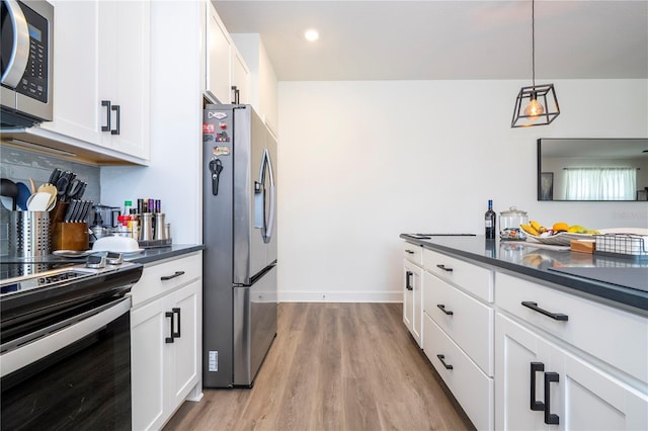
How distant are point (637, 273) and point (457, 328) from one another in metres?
0.88

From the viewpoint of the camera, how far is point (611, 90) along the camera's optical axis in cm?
386

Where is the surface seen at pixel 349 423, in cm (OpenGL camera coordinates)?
(13, -104, -155)

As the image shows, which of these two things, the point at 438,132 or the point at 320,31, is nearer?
the point at 320,31

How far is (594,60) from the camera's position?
340 centimetres

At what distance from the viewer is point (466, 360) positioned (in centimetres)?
143

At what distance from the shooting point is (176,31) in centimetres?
179

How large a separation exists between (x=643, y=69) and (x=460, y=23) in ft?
8.73

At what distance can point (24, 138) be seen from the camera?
123 cm

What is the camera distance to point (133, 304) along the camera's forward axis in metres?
1.15

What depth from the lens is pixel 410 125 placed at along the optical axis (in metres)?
3.91

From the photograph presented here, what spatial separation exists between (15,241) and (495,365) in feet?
6.26

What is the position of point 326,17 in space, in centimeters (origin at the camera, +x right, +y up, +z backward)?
(2, 171, -267)

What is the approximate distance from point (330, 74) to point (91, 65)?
9.23ft

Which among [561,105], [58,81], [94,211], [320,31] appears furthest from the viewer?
[561,105]

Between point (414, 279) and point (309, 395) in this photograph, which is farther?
point (414, 279)

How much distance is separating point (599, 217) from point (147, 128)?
4.92 metres

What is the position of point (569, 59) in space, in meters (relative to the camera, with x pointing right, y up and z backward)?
(2.68, 1.71, -3.38)

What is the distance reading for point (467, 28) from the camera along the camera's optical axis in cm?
284

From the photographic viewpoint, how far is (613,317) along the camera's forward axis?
69cm

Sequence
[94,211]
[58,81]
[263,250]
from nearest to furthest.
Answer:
[58,81] → [94,211] → [263,250]

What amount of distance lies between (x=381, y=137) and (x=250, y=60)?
1.78 metres

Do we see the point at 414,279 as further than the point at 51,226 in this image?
Yes
